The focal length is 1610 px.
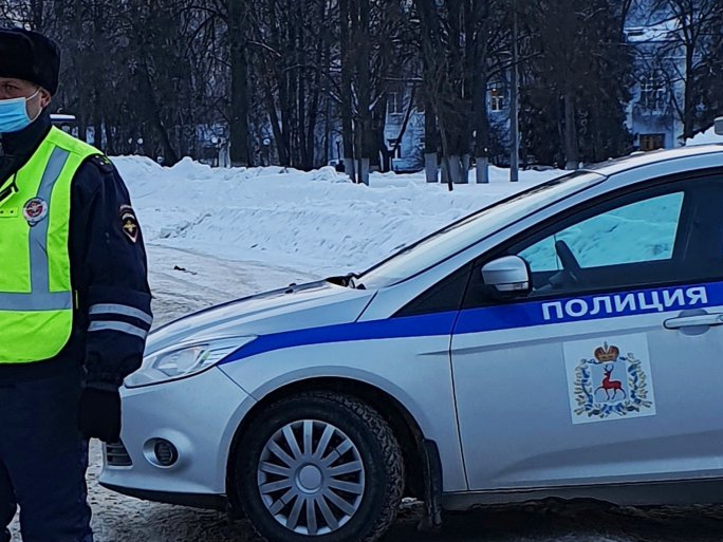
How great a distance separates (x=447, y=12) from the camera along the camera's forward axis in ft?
143

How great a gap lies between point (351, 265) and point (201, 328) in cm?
1303

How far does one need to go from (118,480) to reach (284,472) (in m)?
0.68

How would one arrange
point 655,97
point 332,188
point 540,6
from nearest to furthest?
point 332,188 → point 540,6 → point 655,97

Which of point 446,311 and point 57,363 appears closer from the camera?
point 57,363

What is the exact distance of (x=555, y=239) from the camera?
635 cm

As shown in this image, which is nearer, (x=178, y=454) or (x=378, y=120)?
(x=178, y=454)

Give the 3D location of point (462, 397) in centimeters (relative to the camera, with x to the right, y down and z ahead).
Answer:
(38, 48, 609)

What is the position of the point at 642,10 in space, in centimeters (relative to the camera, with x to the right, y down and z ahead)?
(1314, -1224, 7635)

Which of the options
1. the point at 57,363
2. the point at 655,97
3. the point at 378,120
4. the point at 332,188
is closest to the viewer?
the point at 57,363

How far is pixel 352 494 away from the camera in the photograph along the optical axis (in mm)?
6096

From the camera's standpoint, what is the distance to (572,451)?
20.1 ft

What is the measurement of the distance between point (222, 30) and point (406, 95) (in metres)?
16.6

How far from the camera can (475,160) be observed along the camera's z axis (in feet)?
147

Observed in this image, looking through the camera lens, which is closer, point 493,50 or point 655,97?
point 493,50

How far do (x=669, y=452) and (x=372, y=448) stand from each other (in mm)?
1130

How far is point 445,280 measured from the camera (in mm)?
6223

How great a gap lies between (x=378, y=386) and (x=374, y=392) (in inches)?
3.0

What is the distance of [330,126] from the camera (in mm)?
70255

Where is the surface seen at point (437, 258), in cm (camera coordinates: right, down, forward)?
(30, -5, 637)

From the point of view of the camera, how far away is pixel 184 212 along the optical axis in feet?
99.8

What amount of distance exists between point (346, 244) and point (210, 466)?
1520cm

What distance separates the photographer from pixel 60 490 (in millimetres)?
4408
